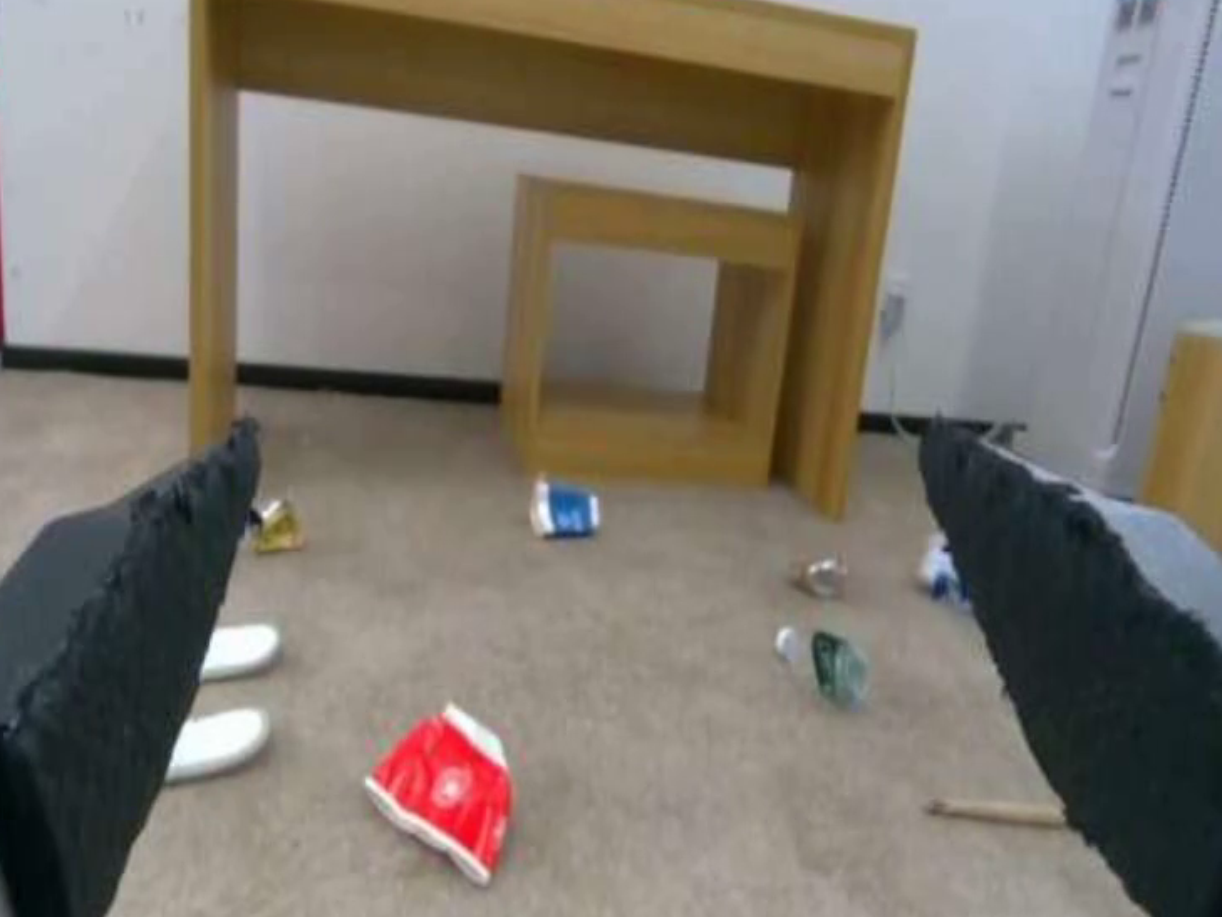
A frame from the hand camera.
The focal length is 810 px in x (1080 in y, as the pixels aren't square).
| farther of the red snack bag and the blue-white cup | The blue-white cup. |
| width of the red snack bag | 14 centimeters. |
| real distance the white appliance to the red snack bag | 202 centimeters. |
